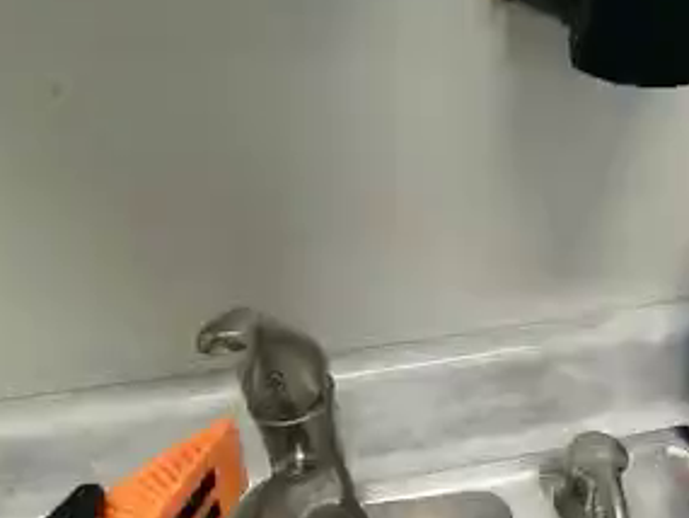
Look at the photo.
Relative to the camera, the point at (595, 390) sits at a depth of 456 millimetres.
Along the camera's viewing axis, the point at (136, 410) is 447 millimetres out.
Seen from the camera, the point at (487, 318) lies at a depth of 448 millimetres.
Given the point at (269, 15) and the point at (114, 352), the farther one from the lens is the point at (114, 352).
By my estimate, the point at (296, 344) is 312 millimetres from the camera.
